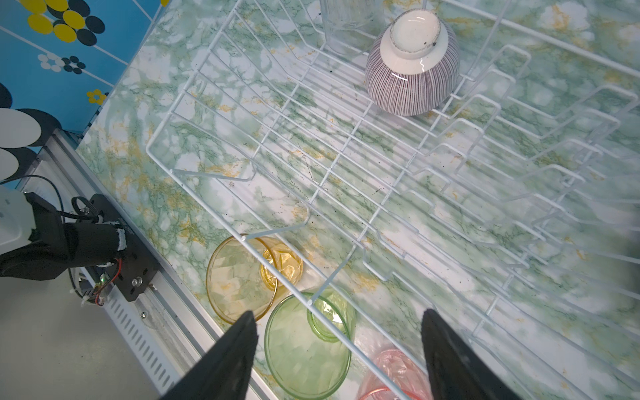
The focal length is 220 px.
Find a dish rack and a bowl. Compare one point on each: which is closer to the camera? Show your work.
Dish rack: at (476, 202), depth ≈ 26.7 cm
Bowl: at (414, 54), depth ≈ 22.7 cm
Compare the depths: 22.7 < 26.7
Closer: bowl
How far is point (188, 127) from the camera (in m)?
0.392
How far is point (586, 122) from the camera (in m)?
0.253
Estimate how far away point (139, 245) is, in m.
0.366
